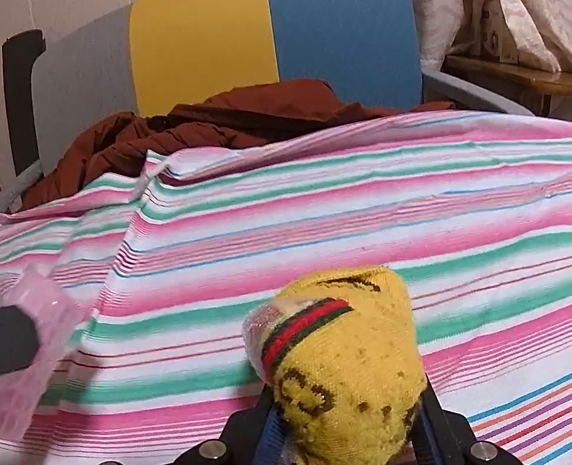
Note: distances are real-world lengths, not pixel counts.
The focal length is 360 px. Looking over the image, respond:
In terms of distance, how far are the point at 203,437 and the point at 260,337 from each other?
0.222 ft

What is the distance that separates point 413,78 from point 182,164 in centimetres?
74.8

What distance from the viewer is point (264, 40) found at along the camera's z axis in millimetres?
821

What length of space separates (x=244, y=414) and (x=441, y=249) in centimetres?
17.0

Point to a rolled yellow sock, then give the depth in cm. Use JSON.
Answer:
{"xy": [349, 375], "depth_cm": 8.1}

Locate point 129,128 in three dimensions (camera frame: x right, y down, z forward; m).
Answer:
(-0.292, -0.197, 0.607)

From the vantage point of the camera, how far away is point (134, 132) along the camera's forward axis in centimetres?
60.4

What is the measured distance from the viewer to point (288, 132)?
1.565 ft

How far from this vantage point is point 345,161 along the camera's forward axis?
1.122 feet

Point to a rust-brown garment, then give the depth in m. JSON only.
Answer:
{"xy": [208, 128], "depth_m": 0.513}

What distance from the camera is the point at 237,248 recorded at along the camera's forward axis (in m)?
0.247

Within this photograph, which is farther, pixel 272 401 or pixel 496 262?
pixel 496 262

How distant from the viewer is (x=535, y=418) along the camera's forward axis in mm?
105

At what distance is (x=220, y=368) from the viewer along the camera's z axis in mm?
160

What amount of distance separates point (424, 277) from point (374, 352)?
12.0cm

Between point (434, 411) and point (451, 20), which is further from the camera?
point (451, 20)

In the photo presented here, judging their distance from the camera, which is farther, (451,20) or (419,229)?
(451,20)

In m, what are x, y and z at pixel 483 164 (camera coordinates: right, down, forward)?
(0.186, -0.072, 0.309)

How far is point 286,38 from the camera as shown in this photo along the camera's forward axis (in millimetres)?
821
